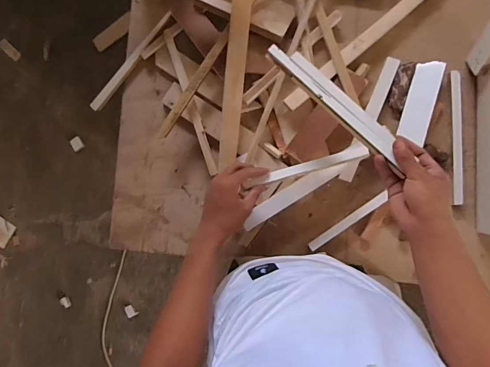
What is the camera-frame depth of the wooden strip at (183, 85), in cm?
67.8
